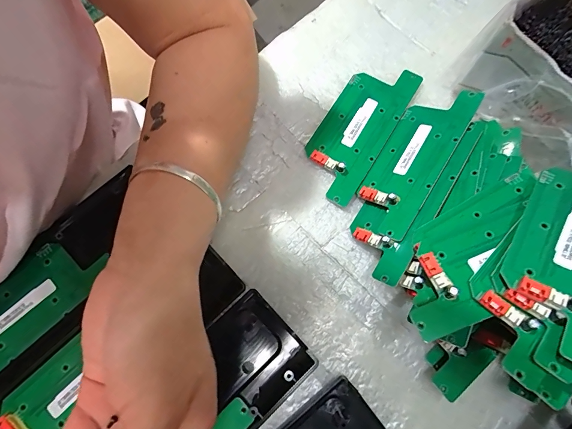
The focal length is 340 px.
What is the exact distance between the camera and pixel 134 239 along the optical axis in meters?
0.171

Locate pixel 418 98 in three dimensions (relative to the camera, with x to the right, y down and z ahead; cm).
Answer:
(11.3, -10.0, 29.2)

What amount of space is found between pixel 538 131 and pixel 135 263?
11.09 inches

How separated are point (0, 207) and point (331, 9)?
31.2 centimetres

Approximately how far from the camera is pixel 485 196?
23.3 centimetres

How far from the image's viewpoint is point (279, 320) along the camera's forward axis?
242 mm

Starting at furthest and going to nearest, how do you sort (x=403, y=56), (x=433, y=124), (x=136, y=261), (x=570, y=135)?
(x=403, y=56) > (x=433, y=124) > (x=570, y=135) > (x=136, y=261)

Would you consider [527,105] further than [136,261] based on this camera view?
Yes

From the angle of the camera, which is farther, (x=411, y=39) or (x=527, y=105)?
(x=411, y=39)

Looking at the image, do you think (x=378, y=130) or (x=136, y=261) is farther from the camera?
(x=378, y=130)

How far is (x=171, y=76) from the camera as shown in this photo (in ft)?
0.734

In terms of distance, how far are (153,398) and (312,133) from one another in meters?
0.219

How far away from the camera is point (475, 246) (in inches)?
8.31

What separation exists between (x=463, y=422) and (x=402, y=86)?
26.2 cm

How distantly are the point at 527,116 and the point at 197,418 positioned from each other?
0.293m

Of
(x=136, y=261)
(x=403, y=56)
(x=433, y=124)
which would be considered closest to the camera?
(x=136, y=261)

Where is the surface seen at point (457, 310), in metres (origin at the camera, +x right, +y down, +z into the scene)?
(0.098, 0.055, 0.196)

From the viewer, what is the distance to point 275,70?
0.303 meters

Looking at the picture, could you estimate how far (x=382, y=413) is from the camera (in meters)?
0.234

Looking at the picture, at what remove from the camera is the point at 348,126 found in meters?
0.285

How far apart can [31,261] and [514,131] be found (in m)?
0.370

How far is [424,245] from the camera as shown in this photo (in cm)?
22.1

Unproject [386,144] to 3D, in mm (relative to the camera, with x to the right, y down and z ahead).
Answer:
(82, -57, 279)
